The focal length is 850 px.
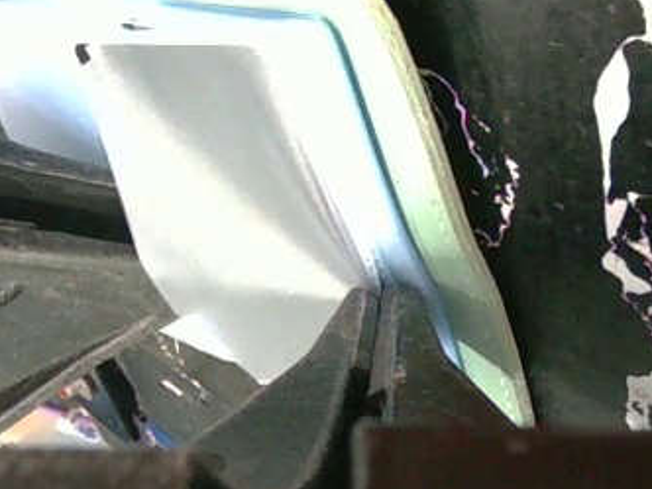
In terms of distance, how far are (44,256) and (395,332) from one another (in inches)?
3.20

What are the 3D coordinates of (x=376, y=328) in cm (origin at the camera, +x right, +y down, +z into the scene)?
(0.7, 1.2, 12.1)

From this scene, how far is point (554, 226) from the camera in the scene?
121 mm

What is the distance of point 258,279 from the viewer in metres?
0.168

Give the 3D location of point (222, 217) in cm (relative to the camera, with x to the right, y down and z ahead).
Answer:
(-1.9, -0.5, 16.2)

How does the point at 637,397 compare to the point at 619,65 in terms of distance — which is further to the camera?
the point at 637,397

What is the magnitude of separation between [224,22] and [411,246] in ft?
0.149

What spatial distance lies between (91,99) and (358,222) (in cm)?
6.3

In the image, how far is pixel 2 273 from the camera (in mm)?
168

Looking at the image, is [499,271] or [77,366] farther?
[77,366]

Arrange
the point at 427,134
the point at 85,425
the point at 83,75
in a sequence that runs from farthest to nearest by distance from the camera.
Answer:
1. the point at 85,425
2. the point at 83,75
3. the point at 427,134

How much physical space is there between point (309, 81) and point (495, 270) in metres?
0.042

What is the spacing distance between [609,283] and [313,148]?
5.0 centimetres

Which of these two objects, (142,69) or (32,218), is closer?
(142,69)

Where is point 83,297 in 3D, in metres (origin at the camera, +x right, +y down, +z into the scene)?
(-0.047, 0.010, 0.174)

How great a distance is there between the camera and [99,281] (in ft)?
0.562

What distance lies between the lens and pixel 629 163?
0.104 meters

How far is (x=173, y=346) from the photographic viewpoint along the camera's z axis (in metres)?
0.287

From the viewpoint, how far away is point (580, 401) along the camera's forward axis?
140 mm

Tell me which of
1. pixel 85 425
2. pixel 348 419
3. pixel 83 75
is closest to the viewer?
pixel 348 419

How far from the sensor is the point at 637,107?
99 millimetres

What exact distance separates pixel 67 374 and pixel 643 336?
0.118m

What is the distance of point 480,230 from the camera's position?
0.134 m
